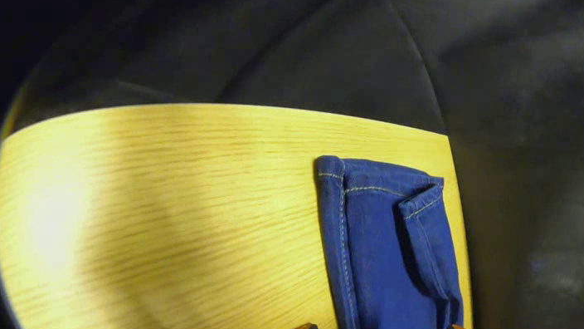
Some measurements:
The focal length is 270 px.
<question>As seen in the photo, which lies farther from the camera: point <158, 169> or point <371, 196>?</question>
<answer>Point <371, 196>.</answer>
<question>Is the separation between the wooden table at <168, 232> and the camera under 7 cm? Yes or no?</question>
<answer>No.</answer>
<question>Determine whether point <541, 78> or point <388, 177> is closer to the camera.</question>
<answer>Point <388, 177>.</answer>
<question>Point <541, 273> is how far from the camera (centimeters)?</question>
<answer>Roughly 22.5 cm.</answer>
